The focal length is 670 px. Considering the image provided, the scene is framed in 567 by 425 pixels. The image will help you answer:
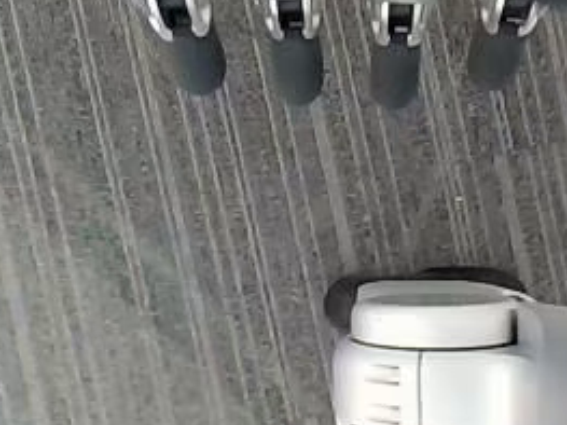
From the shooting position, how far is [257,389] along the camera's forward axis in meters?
0.656

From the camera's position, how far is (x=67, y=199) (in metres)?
0.681

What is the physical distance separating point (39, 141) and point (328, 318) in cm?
31.8

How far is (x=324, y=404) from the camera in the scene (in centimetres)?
65.0

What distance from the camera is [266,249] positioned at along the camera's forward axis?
0.662 metres

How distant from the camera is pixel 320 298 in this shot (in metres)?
0.655

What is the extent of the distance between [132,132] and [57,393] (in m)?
0.257

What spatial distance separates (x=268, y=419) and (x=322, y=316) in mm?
113

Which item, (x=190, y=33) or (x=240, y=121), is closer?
(x=190, y=33)

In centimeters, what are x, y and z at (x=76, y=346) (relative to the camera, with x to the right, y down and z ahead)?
(-19.2, 12.7, 67.3)

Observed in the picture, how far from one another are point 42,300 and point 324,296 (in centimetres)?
26.4

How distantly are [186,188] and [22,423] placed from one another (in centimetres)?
26.8

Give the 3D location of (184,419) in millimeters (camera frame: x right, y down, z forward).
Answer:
(-93, 199, 661)

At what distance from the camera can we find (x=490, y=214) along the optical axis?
2.118 feet

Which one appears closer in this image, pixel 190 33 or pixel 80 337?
pixel 190 33

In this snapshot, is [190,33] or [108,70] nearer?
[190,33]

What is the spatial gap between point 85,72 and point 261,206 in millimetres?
206

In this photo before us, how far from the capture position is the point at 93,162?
68.1 cm

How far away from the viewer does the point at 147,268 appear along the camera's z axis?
2.201 feet

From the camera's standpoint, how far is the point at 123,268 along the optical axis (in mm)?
673

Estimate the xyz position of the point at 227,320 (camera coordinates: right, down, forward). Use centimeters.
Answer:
(-5.2, 10.4, 66.2)
